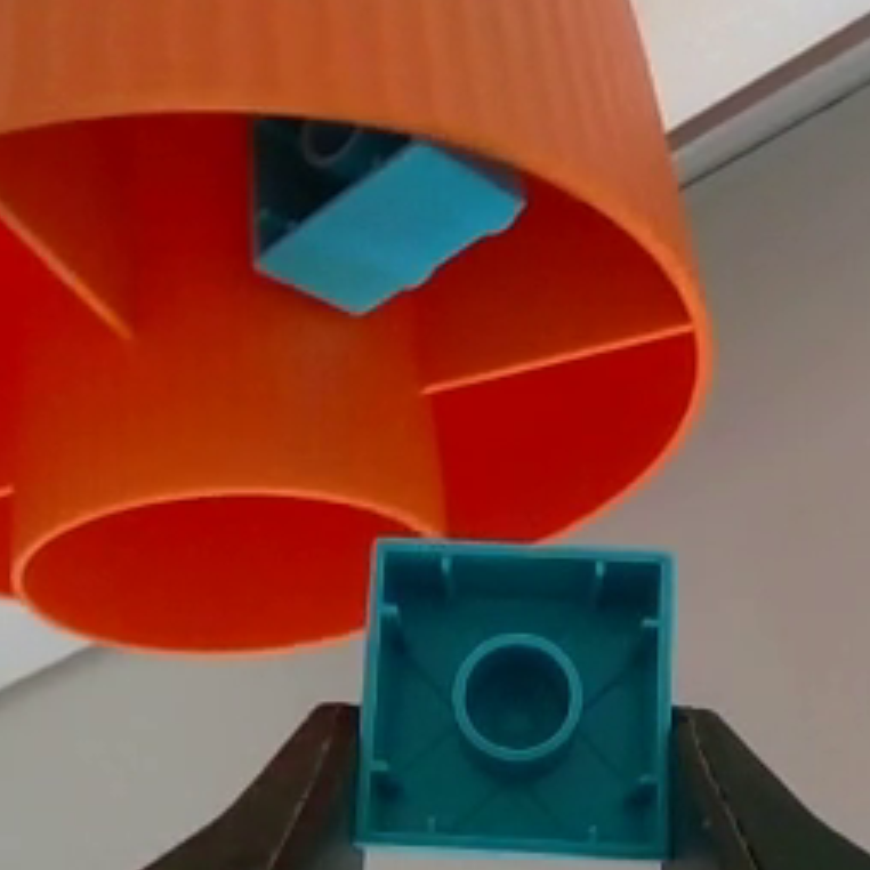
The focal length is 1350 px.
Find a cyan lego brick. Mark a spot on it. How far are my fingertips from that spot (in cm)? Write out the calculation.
Where the fingertips would meet: at (513, 716), depth ~ 14.9 cm
Cyan lego brick: at (518, 690), depth ~ 14.5 cm
Forward = object depth - fingertip depth = 14.5 - 14.9 = -0.4 cm
Right of the fingertips ~ 0.1 cm
Down from the fingertips ~ -0.3 cm
Distance = sqrt(forward**2 + right**2 + down**2) = sqrt((-0.4)**2 + 0.1**2 + (-0.3)**2) = 0.5 cm
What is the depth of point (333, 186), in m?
0.176
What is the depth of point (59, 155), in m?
0.169
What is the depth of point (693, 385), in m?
0.211
